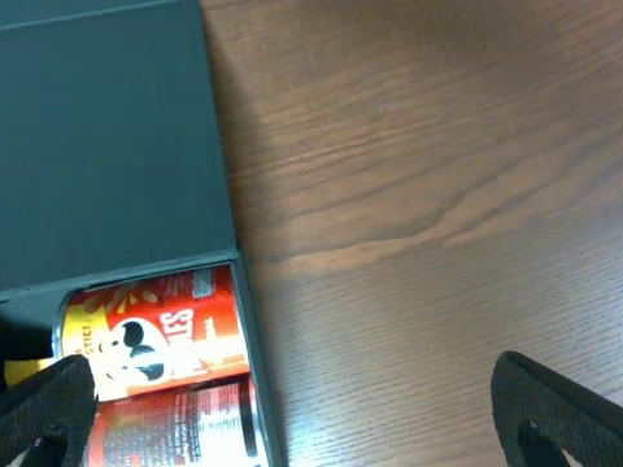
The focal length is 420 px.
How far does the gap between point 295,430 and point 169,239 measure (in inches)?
7.15

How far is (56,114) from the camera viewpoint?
23.5 cm

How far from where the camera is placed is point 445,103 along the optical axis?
299 millimetres

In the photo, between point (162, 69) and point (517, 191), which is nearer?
point (162, 69)

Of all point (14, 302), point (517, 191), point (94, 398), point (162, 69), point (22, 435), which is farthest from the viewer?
point (517, 191)

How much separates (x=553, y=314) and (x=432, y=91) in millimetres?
189

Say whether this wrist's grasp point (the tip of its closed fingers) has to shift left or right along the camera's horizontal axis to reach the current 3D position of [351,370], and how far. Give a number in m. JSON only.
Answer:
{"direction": "right", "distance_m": 0.034}

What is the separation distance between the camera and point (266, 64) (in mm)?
281

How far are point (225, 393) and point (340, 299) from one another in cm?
10.3

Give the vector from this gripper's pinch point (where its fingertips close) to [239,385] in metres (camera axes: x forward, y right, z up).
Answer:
(0.154, -0.037, -0.056)

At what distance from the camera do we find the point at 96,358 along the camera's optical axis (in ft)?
0.71

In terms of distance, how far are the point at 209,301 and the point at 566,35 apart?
0.31m

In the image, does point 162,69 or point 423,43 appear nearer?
point 162,69

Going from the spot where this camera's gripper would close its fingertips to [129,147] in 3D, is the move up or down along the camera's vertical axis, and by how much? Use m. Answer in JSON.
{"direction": "up", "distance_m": 0.083}

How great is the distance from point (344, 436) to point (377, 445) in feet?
0.09

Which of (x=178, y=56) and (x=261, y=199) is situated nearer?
(x=178, y=56)

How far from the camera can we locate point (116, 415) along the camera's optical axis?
0.24m

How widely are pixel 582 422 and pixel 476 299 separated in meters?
0.26

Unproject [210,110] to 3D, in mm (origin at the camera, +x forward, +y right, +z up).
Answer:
(239, -58, 71)

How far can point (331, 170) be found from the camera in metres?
0.29

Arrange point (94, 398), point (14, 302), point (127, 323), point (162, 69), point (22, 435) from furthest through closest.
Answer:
point (14, 302) → point (162, 69) → point (127, 323) → point (94, 398) → point (22, 435)

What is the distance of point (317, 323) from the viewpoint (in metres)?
0.30

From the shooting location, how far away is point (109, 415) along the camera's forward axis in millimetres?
238

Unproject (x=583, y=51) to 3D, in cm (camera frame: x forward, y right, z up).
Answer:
(30.9, 19.3, 13.0)

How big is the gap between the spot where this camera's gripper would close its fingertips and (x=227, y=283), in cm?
14.3

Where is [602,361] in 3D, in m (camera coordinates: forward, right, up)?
(0.334, 0.222, -0.098)

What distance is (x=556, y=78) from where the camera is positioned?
308 millimetres
